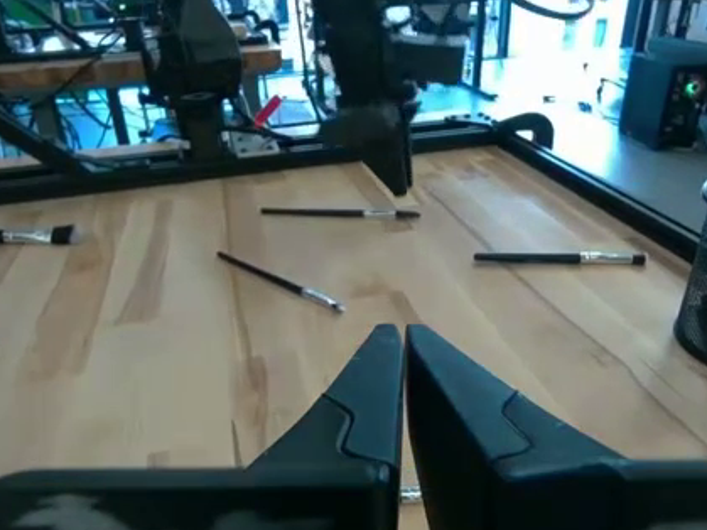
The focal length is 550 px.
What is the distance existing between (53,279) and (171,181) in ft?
0.699

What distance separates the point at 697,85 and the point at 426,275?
3.294m

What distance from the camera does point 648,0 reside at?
11.515 ft

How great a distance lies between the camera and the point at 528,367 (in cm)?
33.0

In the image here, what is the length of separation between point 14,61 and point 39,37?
0.464 meters

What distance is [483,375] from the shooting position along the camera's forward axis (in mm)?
82

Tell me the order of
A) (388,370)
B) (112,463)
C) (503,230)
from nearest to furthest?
(388,370), (112,463), (503,230)

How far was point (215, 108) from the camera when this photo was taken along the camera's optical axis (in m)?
0.620

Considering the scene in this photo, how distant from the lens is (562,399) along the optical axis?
30.5cm

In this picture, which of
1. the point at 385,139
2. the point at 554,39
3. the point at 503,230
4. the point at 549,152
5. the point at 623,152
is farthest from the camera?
the point at 554,39

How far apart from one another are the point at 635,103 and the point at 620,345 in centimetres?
339.4

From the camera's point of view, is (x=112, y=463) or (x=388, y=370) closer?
(x=388, y=370)

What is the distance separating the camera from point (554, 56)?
184.37 inches

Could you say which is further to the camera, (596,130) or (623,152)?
(596,130)

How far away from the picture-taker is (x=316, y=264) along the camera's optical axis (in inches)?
17.77

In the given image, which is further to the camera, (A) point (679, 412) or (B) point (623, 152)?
(B) point (623, 152)

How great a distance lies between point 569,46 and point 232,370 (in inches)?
200.04

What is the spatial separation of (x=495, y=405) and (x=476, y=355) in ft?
0.914

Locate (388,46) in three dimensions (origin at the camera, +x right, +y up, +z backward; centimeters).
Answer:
(2.8, 17.1, -42.6)

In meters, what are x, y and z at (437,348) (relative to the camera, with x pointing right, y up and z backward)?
(0.014, -0.014, -0.093)

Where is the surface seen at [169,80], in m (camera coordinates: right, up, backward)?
(-0.198, 0.199, -0.589)

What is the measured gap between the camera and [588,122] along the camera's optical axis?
141.88 inches

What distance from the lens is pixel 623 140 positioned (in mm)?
3258
